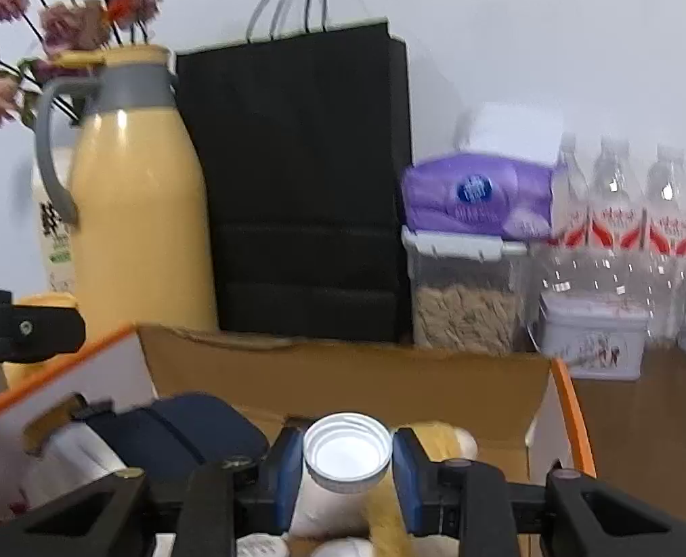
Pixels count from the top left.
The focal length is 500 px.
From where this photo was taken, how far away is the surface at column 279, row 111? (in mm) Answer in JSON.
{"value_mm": 490}
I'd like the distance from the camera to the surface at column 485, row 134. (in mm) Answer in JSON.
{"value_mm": 469}
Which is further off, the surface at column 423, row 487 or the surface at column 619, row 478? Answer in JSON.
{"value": "surface at column 619, row 478"}
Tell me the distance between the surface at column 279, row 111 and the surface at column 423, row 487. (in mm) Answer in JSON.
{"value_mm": 456}
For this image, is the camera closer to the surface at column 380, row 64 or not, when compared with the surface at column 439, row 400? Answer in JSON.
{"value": false}
